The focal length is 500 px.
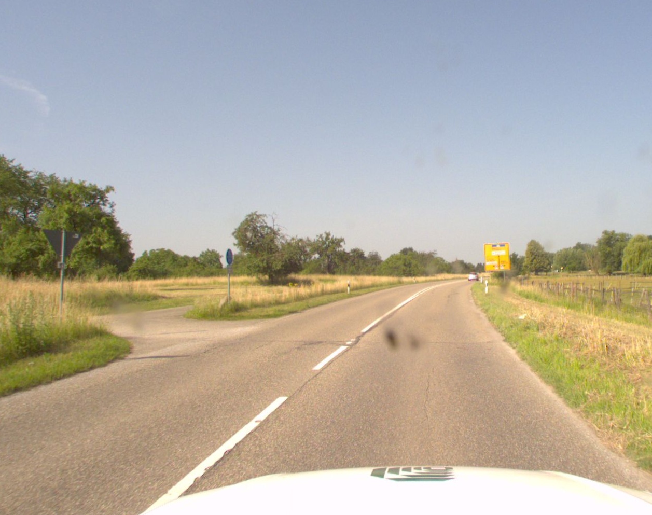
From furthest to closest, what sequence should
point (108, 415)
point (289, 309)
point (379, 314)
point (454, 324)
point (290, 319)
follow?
point (289, 309) → point (379, 314) → point (290, 319) → point (454, 324) → point (108, 415)

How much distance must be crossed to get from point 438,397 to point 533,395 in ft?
4.11

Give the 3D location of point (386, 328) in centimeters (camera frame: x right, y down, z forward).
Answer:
(187, 209, 1480)

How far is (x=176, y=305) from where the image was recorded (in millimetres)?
26352

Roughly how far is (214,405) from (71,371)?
141 inches

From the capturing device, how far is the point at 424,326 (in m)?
15.1

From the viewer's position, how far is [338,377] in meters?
7.63

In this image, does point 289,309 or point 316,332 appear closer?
point 316,332

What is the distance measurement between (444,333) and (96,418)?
9425mm

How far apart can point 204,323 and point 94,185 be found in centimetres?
2820

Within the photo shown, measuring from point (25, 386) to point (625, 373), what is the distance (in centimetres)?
843

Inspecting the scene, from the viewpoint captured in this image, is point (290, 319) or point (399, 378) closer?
point (399, 378)

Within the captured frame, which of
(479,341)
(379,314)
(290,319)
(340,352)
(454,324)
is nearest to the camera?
(340,352)

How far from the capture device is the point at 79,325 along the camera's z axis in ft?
41.0

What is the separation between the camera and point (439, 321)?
16.8 meters

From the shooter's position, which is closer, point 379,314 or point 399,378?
point 399,378

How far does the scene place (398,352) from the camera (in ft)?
32.6

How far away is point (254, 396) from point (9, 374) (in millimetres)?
3878

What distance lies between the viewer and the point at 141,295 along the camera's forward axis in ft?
90.2

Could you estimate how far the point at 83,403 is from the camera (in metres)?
6.75

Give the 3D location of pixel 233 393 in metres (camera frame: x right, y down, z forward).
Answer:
(-1.14, 1.75, 6.71)

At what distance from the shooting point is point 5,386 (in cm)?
743

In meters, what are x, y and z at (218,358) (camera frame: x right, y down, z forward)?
(-1.96, 1.90, 9.93)
